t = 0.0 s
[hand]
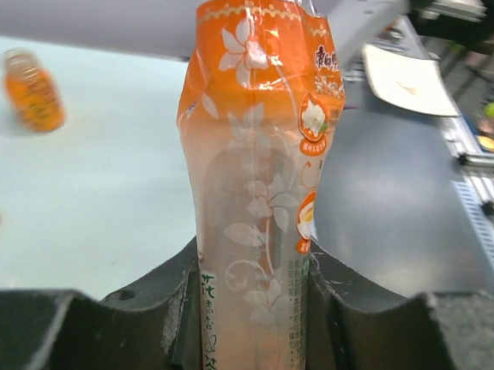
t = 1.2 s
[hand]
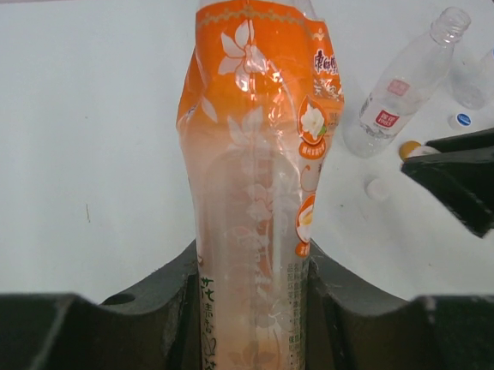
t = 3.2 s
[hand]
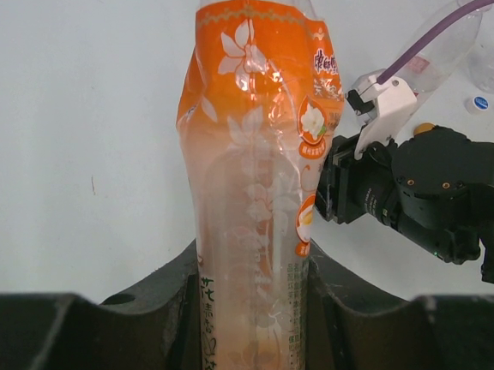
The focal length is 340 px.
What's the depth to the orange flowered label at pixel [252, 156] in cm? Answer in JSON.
{"result_cm": 8.3}
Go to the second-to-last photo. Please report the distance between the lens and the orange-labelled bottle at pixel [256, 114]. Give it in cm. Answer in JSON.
{"result_cm": 8.2}
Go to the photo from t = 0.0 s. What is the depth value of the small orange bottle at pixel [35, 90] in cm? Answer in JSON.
{"result_cm": 47.4}
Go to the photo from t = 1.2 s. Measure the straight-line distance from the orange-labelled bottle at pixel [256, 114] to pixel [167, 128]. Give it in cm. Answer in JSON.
{"result_cm": 42.7}
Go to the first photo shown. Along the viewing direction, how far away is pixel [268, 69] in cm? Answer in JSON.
{"result_cm": 8.1}
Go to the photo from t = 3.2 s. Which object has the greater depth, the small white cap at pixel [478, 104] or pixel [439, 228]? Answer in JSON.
{"result": "small white cap at pixel [478, 104]"}
